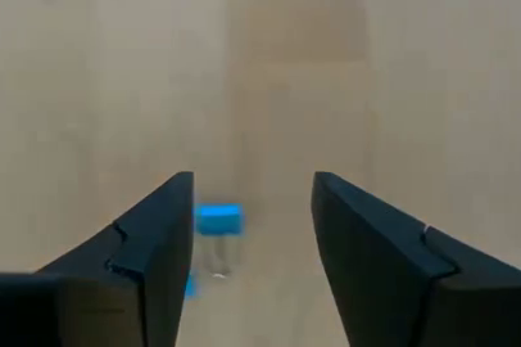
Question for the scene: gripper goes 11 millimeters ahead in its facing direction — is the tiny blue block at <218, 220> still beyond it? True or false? True.
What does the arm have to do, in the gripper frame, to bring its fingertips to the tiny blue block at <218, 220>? Left 5 millimeters, then down 27 millimeters, then forward 28 millimeters.
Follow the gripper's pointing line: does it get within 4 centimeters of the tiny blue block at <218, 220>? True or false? True.
